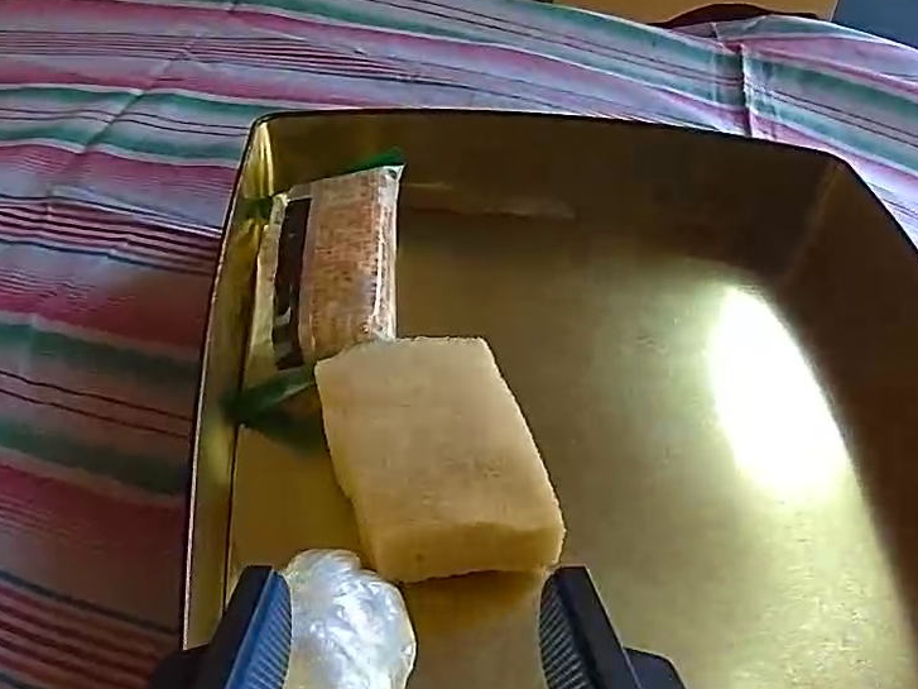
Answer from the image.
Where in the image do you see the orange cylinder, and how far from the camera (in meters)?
Not in view

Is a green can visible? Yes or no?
No

